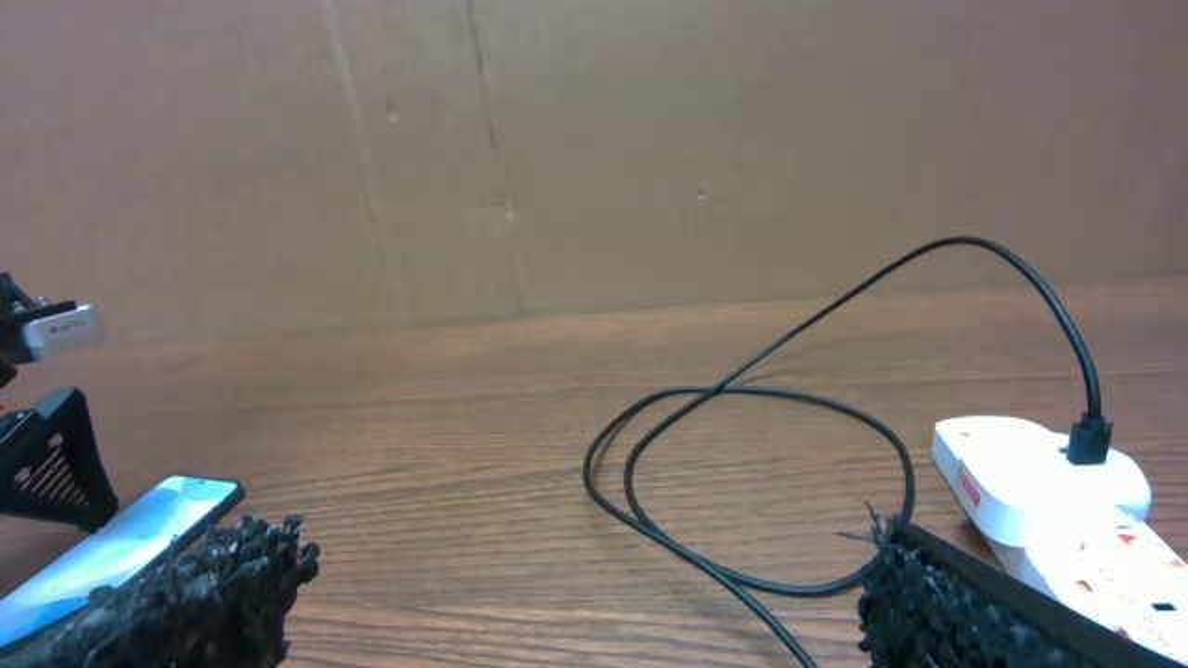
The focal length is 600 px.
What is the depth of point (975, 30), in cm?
48.1
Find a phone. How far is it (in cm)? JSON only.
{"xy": [171, 516], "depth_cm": 39.6}
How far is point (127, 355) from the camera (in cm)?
70.1
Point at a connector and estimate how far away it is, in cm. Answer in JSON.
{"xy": [1090, 433], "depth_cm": 28.4}
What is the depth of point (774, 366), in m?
0.482
